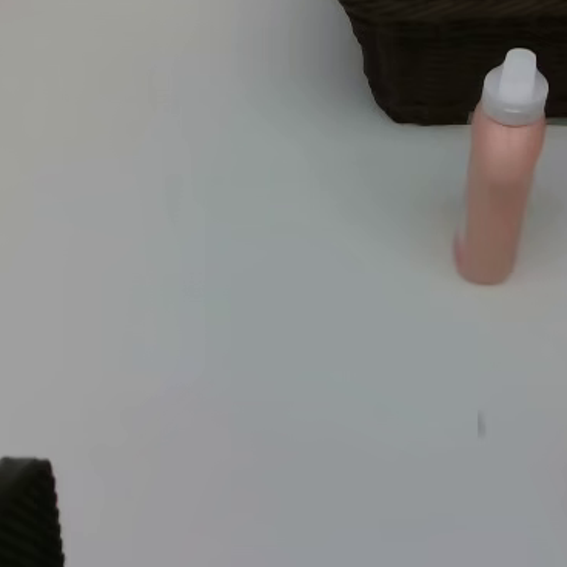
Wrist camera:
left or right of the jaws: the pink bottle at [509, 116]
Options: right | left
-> right
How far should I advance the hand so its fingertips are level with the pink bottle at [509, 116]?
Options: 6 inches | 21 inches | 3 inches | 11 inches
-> 11 inches
